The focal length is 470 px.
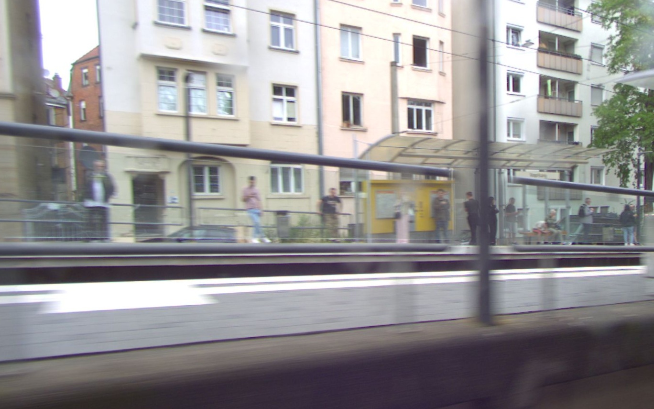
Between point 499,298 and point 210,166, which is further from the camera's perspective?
point 210,166

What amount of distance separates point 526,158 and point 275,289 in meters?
16.0

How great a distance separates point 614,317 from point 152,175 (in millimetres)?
22868

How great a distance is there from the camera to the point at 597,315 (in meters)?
2.94

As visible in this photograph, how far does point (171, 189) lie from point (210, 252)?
11600mm

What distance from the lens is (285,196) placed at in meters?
23.2

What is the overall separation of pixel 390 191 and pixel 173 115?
428 inches

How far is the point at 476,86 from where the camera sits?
275 cm

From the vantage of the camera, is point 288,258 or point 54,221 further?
point 288,258

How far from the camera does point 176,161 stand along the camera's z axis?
21.6 meters

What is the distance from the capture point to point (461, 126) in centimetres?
274

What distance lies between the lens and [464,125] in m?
2.75

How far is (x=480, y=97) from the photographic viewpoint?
8.81ft

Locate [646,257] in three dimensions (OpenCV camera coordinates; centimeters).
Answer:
(285, 44, 392)

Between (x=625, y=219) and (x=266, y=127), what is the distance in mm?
16598

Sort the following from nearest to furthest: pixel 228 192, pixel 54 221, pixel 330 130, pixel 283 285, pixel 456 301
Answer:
pixel 54 221 < pixel 456 301 < pixel 283 285 < pixel 228 192 < pixel 330 130

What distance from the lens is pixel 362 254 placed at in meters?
12.1

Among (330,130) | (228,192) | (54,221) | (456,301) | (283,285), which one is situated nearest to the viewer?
(54,221)

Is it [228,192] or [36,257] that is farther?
[228,192]

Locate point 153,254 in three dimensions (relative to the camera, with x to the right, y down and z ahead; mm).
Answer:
(-3564, 1016, 10103)

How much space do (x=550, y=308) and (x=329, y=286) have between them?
1.62m

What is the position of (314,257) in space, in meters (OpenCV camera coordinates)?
(-0.32, 1.32, 12.17)

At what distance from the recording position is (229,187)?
22520 millimetres
